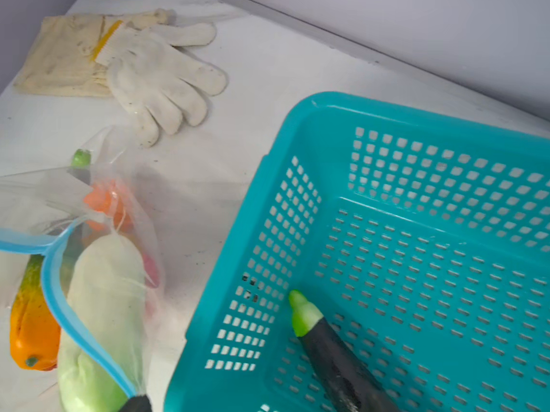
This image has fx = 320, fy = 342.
### Tell me how much farther the gripper must advance to line up with the green stem at x=305, y=316.
15.8 centimeters

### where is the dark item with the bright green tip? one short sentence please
it's lying in the teal basket.

### Is the white cotton work glove at x=166, y=77 right of the gripper or left of it?
left

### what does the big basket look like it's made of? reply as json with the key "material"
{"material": "plastic"}

### By how much should the gripper move forward to bring its tips level with the white cotton work glove at x=166, y=77?
40.5 centimeters

### To point my fingers straight at the white cotton work glove at x=166, y=77, up or down in my image?
up

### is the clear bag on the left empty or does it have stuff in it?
has stuff in it

